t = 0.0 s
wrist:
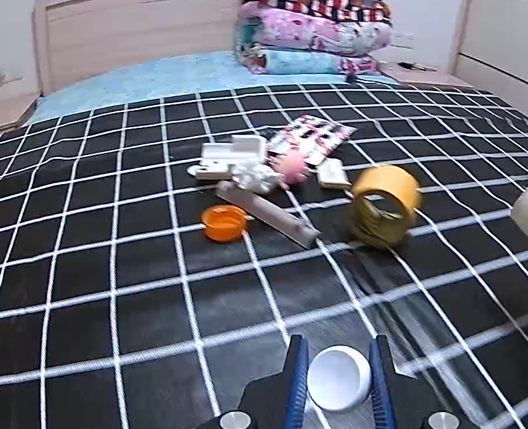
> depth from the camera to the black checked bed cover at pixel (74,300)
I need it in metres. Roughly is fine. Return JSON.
{"answer_m": 0.23}
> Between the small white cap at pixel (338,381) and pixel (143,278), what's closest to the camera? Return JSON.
{"answer": "small white cap at pixel (338,381)"}
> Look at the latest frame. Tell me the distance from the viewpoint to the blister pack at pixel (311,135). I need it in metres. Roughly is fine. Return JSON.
{"answer_m": 0.39}
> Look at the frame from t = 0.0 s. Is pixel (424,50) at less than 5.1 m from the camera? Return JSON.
{"answer": true}
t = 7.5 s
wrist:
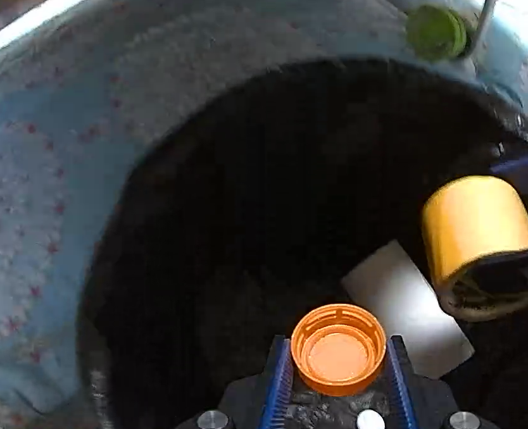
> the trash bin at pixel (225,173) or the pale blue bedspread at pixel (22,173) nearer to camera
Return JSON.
{"answer": "trash bin"}
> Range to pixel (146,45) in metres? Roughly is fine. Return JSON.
{"answer_m": 0.40}
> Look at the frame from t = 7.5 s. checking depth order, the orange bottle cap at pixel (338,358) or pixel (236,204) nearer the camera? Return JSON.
{"answer": "orange bottle cap at pixel (338,358)"}
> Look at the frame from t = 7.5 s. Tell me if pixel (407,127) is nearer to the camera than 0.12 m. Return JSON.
{"answer": false}
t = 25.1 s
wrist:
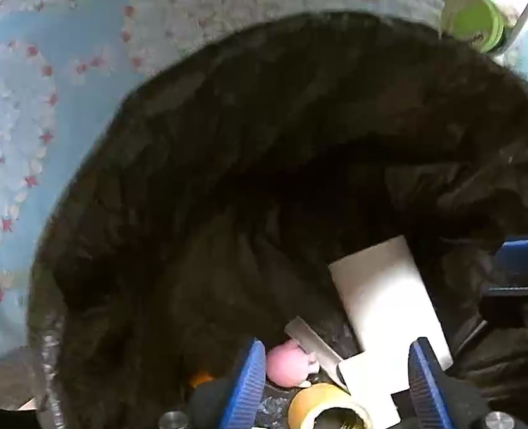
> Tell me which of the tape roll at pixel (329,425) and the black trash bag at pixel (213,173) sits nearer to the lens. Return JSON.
{"answer": "black trash bag"}
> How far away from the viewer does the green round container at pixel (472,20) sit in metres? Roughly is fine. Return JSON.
{"answer_m": 0.35}
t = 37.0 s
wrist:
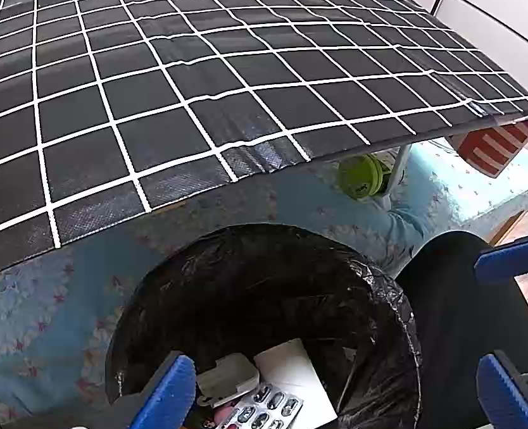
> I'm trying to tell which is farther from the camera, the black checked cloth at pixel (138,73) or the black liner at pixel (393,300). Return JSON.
{"answer": "black liner"}
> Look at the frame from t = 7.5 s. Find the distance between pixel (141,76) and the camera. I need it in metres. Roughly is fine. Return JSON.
{"answer_m": 0.38}
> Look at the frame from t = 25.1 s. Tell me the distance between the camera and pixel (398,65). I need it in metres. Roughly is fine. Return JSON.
{"answer_m": 0.15}
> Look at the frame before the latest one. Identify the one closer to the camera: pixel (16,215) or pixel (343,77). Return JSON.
{"answer": "pixel (343,77)"}
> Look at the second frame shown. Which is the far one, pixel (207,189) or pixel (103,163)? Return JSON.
{"answer": "pixel (103,163)"}
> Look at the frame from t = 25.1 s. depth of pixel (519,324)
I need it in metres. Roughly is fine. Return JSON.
{"answer_m": 0.11}
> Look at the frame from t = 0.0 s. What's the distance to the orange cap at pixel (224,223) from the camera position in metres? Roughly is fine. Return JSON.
{"answer_m": 0.28}
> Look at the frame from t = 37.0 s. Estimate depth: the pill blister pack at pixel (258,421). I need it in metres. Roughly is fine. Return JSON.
{"answer_m": 0.34}
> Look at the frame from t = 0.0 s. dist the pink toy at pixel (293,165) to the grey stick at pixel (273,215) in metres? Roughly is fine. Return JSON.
{"answer_m": 0.06}
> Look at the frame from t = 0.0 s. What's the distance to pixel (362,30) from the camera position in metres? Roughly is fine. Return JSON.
{"answer_m": 1.56}
